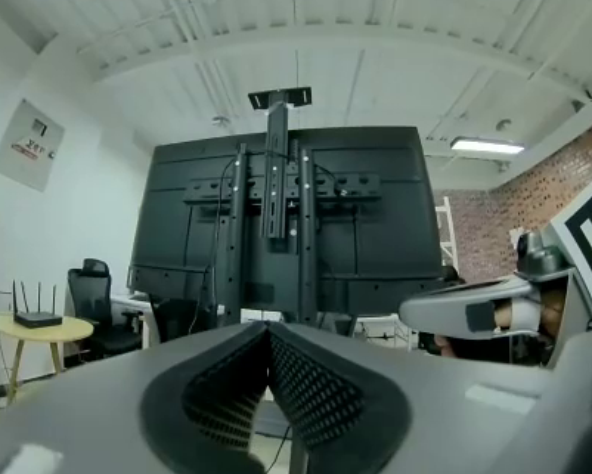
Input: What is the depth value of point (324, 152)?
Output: 787 millimeters
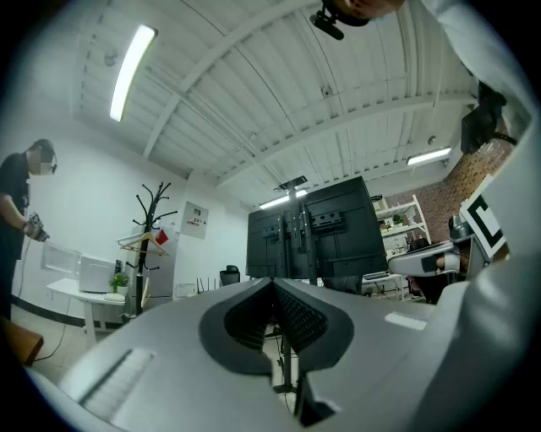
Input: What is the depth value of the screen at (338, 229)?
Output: 814 millimeters
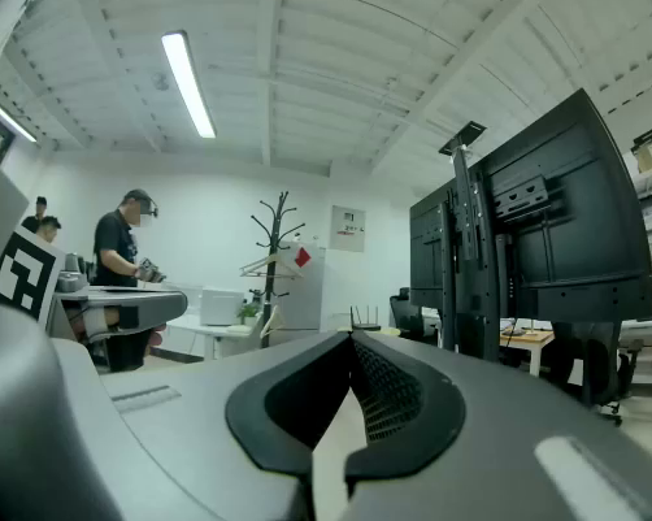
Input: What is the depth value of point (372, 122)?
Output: 1845 millimeters
